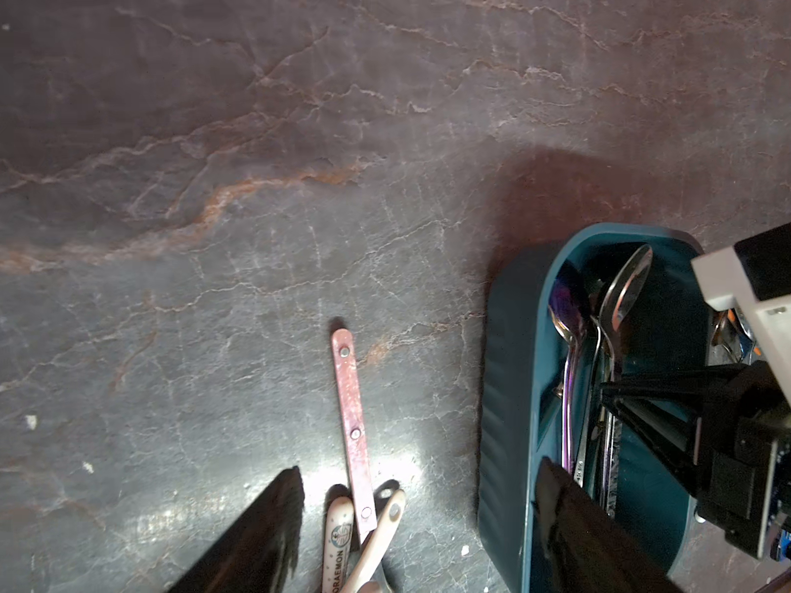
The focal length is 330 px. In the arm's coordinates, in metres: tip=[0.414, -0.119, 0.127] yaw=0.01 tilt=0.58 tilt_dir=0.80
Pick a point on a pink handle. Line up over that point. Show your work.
Pink handle: pixel (353, 410)
Spot straight below the gripper: (344, 376)
Error right in the image: about 0.005 m
Error up in the image: about -0.019 m
Image right, in the arm's axes = (cos(yaw), sin(yaw)) = (cos(0.01), sin(0.01)) = (1.000, 0.010)
Image up, in the arm's axes = (-sin(yaw), cos(yaw)) = (-0.010, 1.000)
Move = error right * image right + error up * image up = 0.005 * (1.000, 0.010) + (-0.019) * (-0.010, 1.000) = (0.005, -0.019) m
Goal = tip + move = (0.414, -0.119) + (0.005, -0.019) = (0.419, -0.138) m
Distance to move = sqrt(0.005^2 + (-0.019)^2) = 0.01965 m
Lined up to begin with (within 0.02 m)? 0.01965 < 0.02, so yes
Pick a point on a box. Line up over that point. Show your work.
Box: pixel (510, 385)
Spot straight below the gripper: (344, 376)
Error right in the image: about 0.089 m
Error up in the image: about -0.007 m
Image right, in the arm's axes = (cos(yaw), sin(yaw)) = (cos(0.01), sin(0.01)) = (1.000, 0.010)
Image up, in the arm's axes = (-sin(yaw), cos(yaw)) = (-0.010, 1.000)
Move = error right * image right + error up * image up = 0.089 * (1.000, 0.010) + (-0.007) * (-0.010, 1.000) = (0.089, -0.006) m
Goal = tip + move = (0.414, -0.119) + (0.089, -0.006) = (0.503, -0.125) m
Distance to move = sqrt(0.089^2 + (-0.006)^2) = 0.089 m
Lined up to begin with (within 0.02 m)? 0.089 >= 0.02, so no
